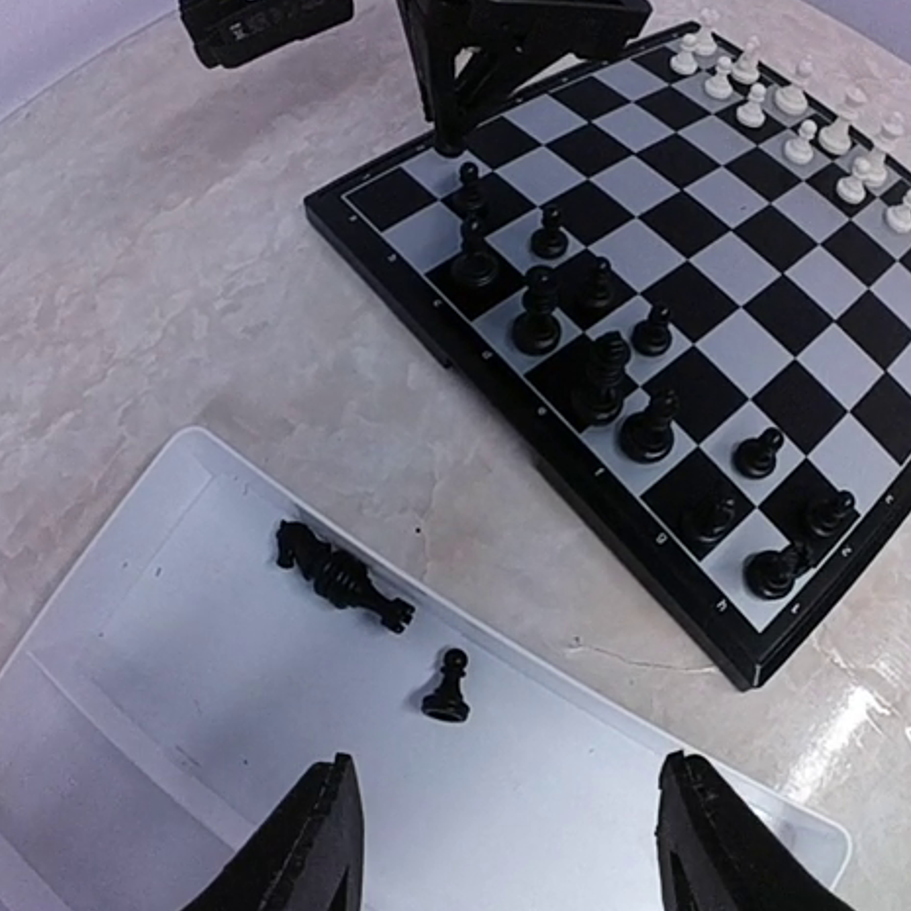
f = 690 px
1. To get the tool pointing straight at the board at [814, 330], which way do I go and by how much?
Shift 135 mm to the right and 13 mm up.
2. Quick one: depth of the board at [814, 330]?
274 mm from the camera.
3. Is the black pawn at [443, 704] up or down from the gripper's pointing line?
To aim directly at the black pawn at [443, 704], the end effector must shift, in its own frame, down.
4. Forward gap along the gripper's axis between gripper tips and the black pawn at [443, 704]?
94 mm from the fingertips.
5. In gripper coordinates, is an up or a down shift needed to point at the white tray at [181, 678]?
In the gripper frame, the vertical direction toward the white tray at [181, 678] is down.
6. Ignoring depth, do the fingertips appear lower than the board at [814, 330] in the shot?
Yes.
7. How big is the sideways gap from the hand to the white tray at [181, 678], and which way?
About 116 mm to the left, I think.
